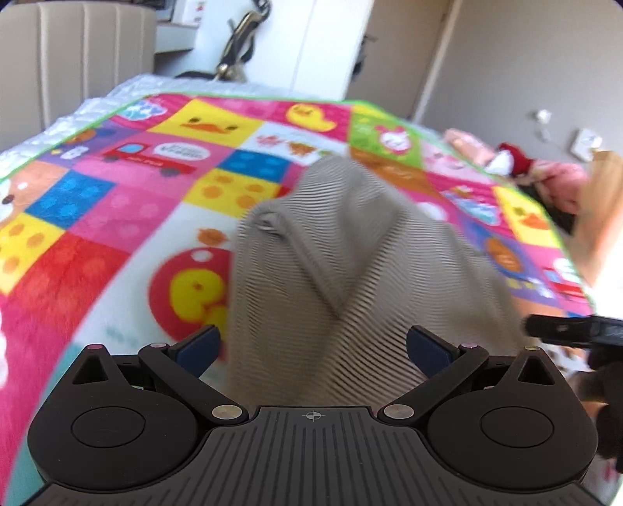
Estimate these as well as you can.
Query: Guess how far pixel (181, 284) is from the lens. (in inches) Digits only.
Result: 8.6
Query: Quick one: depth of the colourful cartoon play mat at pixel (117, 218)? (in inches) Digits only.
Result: 9.9
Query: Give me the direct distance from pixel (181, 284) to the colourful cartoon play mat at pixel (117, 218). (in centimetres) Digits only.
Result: 12.0
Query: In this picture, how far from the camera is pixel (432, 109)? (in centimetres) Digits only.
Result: 236.3
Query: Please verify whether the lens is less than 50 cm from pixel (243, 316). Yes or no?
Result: yes
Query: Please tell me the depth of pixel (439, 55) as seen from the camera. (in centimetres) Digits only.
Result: 211.0
